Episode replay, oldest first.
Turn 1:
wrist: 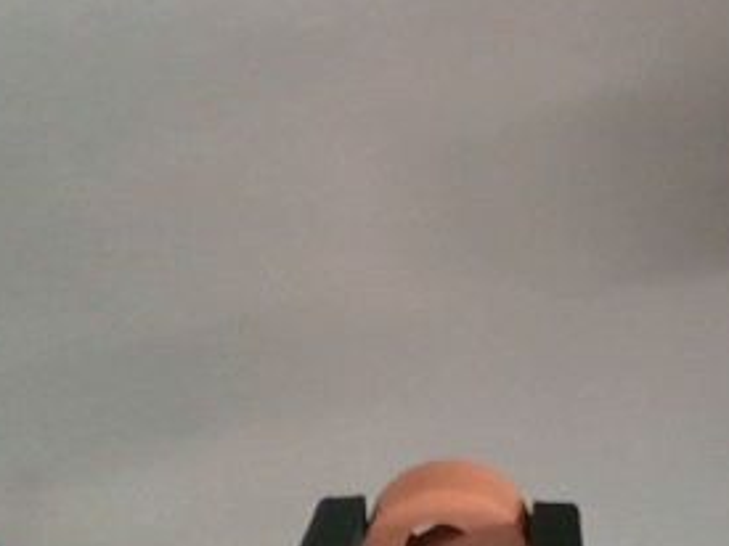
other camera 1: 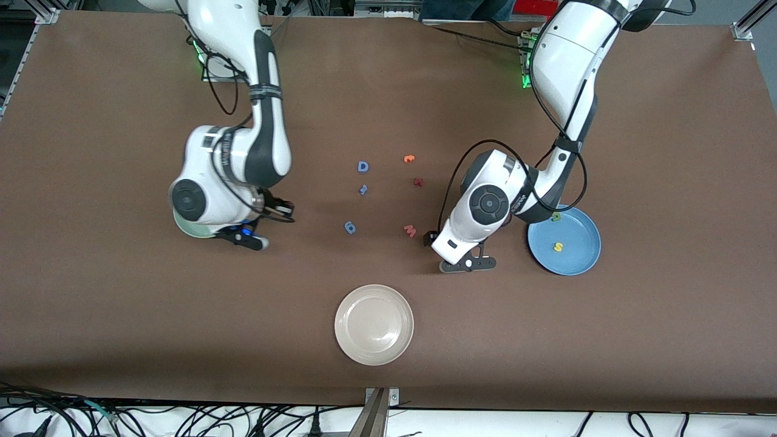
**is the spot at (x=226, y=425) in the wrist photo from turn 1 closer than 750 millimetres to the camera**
yes

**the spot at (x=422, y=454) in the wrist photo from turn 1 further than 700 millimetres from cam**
no

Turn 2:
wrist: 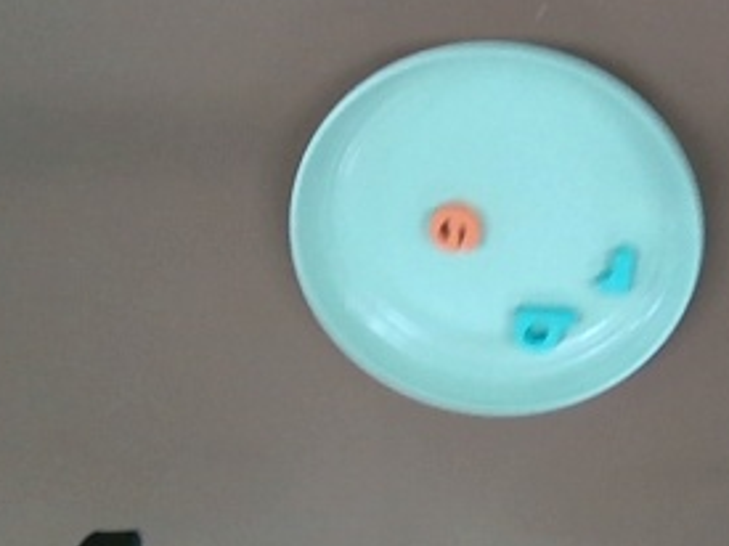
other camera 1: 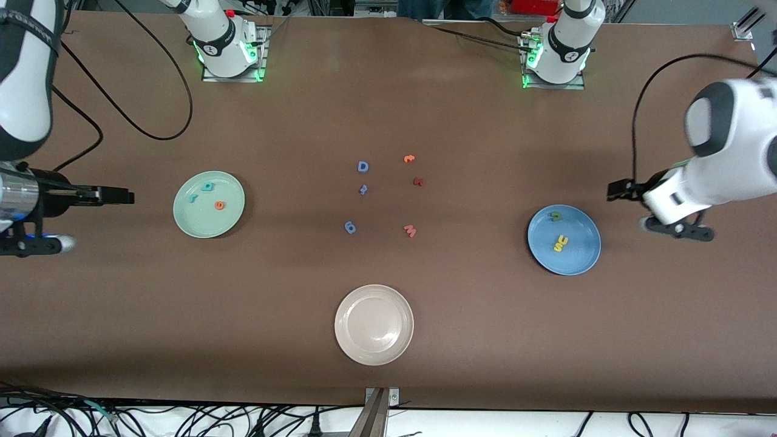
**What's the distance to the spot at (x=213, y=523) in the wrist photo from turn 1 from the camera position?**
approx. 330 millimetres

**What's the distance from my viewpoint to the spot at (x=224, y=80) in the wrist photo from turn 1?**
approx. 247 millimetres

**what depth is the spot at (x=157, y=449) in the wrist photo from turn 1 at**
approx. 317 millimetres

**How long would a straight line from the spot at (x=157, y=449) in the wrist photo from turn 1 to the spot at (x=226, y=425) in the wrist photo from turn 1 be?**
approx. 24 millimetres

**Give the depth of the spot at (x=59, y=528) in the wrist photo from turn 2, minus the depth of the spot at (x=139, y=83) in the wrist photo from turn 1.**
427 millimetres

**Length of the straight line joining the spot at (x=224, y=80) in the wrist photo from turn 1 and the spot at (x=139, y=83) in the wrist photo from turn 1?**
approx. 21 millimetres

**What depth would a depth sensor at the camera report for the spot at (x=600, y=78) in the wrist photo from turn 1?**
approx. 229 millimetres

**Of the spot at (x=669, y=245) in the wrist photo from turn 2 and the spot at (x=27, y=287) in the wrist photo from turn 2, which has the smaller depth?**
the spot at (x=669, y=245) in the wrist photo from turn 2

